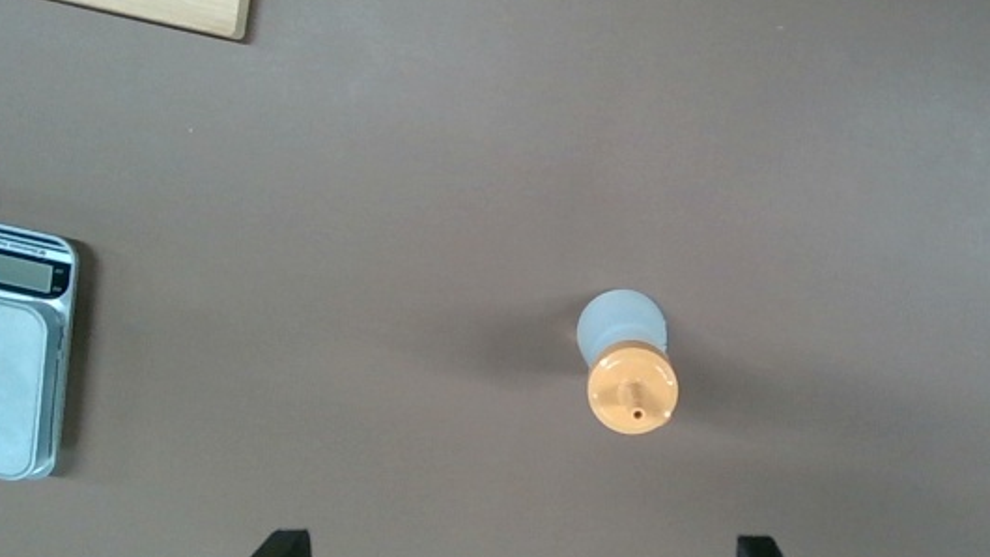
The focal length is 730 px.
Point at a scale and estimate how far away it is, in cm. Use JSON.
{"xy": [27, 268], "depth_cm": 56.1}
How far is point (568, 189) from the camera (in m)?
0.565
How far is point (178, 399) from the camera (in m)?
0.598
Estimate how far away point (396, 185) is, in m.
0.567
